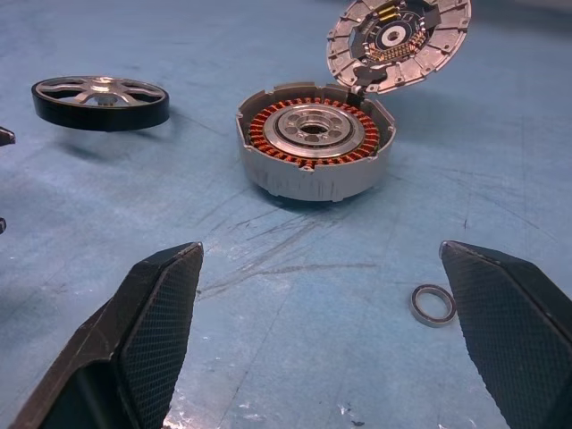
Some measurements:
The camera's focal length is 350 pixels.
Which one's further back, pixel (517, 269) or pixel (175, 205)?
pixel (175, 205)

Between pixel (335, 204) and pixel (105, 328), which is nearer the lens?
pixel (105, 328)

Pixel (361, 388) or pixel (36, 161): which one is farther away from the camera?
pixel (36, 161)

